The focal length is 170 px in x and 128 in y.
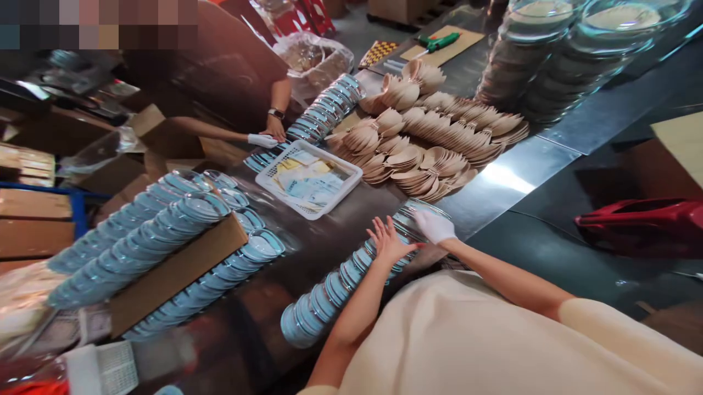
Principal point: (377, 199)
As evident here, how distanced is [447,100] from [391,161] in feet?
1.17

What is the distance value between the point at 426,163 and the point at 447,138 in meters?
0.13

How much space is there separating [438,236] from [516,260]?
1462 mm

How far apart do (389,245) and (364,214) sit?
287 millimetres

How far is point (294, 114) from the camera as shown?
893 mm

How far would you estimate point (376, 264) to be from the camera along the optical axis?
438 millimetres

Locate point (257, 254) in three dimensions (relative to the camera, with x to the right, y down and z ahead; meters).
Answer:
(-0.477, 0.292, 0.692)

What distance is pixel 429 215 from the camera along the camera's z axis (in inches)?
18.76

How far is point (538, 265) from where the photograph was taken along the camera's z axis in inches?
52.98

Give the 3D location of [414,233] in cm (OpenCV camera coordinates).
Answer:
(11.4, 14.2, 54.3)

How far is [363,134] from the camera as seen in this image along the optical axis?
23.60 inches

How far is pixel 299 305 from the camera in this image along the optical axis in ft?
1.80

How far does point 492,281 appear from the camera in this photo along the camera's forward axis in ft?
1.13

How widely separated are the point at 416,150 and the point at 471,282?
566 millimetres

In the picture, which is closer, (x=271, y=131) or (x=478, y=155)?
(x=478, y=155)

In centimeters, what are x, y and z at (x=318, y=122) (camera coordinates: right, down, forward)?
(-27.7, -47.4, 81.5)

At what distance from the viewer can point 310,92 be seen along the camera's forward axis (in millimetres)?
1542

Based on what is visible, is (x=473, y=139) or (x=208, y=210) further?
(x=208, y=210)

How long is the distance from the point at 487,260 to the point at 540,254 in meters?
1.39

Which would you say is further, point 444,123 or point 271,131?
point 271,131

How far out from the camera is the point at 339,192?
65.0 centimetres
